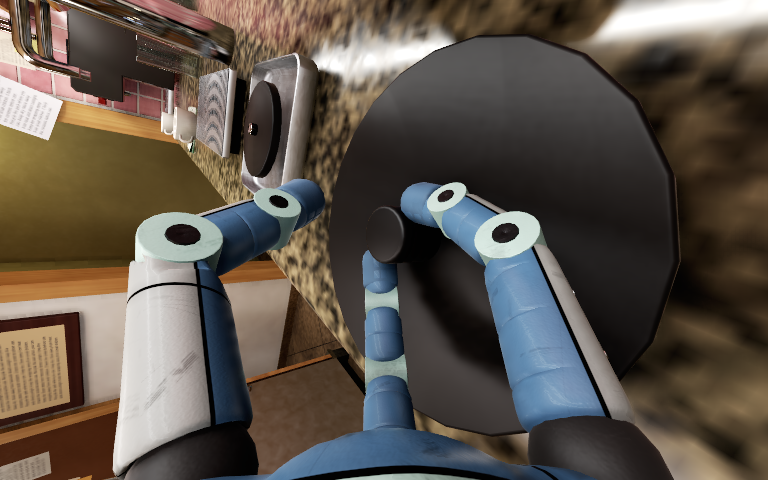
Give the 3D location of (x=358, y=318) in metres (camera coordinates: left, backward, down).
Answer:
(0.017, -0.192, 0.053)

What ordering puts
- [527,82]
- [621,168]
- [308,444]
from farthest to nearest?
1. [308,444]
2. [527,82]
3. [621,168]

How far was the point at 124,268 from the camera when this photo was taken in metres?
1.838

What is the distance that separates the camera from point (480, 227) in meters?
0.085

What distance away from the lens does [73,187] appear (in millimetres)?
2367

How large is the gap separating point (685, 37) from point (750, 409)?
124mm

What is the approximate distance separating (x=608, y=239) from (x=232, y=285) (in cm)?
248.3

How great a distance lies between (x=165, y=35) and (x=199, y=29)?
0.193ft

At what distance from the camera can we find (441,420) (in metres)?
0.140

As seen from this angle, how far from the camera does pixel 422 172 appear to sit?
15.0cm

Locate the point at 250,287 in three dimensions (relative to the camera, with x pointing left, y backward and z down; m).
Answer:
(1.088, -2.302, 0.387)

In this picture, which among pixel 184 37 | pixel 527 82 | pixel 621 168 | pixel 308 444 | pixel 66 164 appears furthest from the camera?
pixel 66 164

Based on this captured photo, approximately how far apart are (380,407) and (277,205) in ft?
0.267

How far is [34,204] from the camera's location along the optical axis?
226.9 centimetres

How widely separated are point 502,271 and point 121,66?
71.47 inches

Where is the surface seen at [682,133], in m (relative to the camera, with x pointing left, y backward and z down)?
(-0.105, -0.099, -0.037)

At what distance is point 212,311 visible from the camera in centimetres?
5.9

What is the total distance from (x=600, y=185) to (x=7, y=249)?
378.5 cm

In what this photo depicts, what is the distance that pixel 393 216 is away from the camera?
127 mm

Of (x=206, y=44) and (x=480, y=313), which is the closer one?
(x=480, y=313)

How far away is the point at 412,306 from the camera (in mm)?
155

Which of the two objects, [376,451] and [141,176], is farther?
[141,176]

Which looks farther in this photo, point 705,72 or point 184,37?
point 184,37
